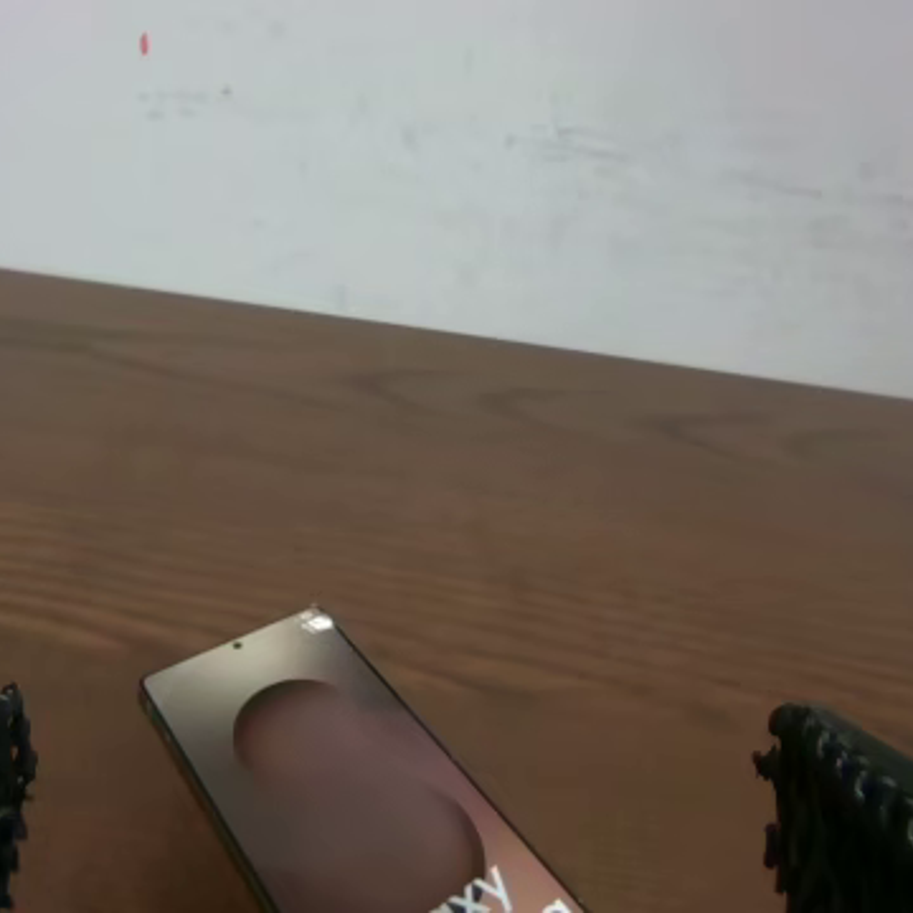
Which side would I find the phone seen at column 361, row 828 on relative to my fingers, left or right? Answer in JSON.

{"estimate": "left"}

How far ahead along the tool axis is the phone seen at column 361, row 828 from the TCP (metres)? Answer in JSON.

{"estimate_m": 0.109}

